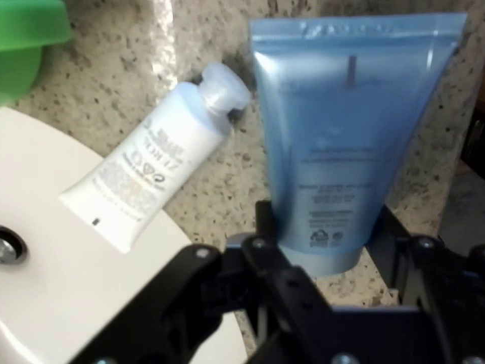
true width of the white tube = 3.1 cm
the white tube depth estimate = 17.6 cm
